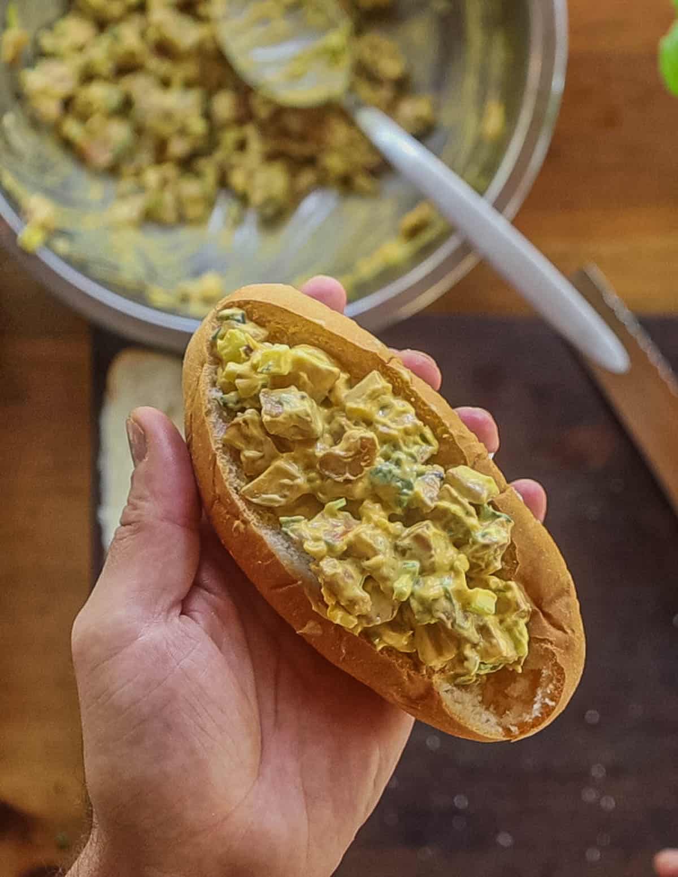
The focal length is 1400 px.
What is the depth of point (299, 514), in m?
0.406
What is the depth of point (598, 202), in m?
0.562
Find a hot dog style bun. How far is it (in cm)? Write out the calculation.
Pixel: (376, 519)
Edges: (208, 315), (548, 719)
Apparent span = √((548 - 208)² + (719 - 315)²) = 528 px
Real span ≈ 15.4 cm
Depth = focal length × real span / apparent span = 1400 × 15.4 / 528 = 40.8 cm
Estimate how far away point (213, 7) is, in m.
0.540
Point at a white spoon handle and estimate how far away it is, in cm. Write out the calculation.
Pixel: (495, 241)
Edges: (361, 107), (627, 370)
Apparent span = √((627 - 361)² + (370 - 107)²) = 374 px
Real span ≈ 13.7 cm
Depth = focal length × real span / apparent span = 1400 × 13.7 / 374 = 51.3 cm
